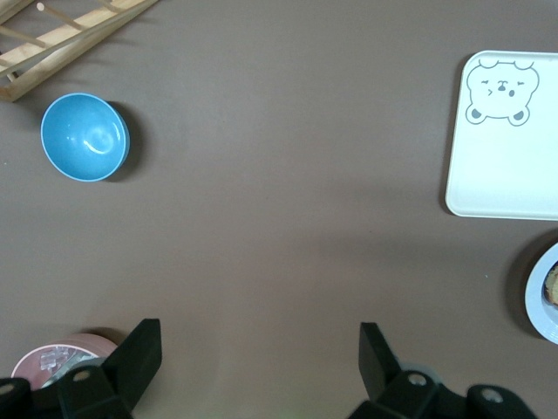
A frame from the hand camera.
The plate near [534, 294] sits 58.0 cm from the camera.
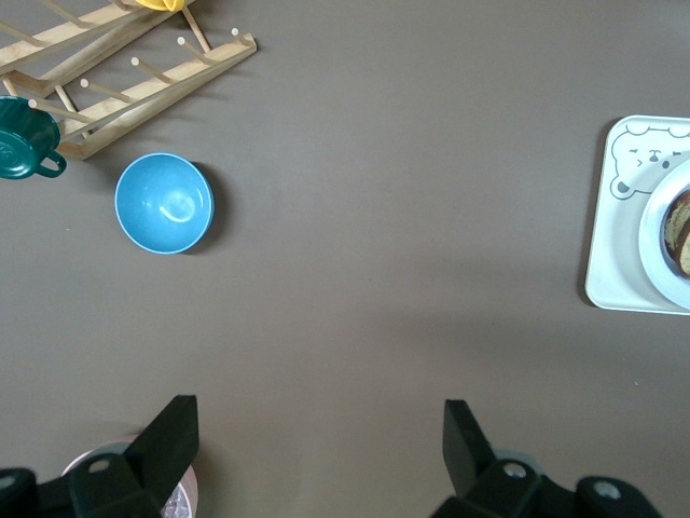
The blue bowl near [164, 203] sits 59.8 cm from the camera.
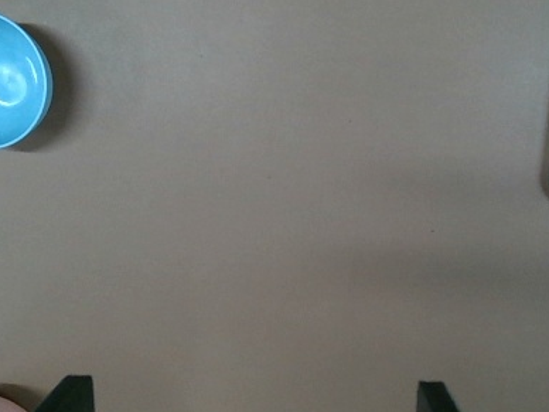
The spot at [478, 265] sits 60.9 cm from the camera.
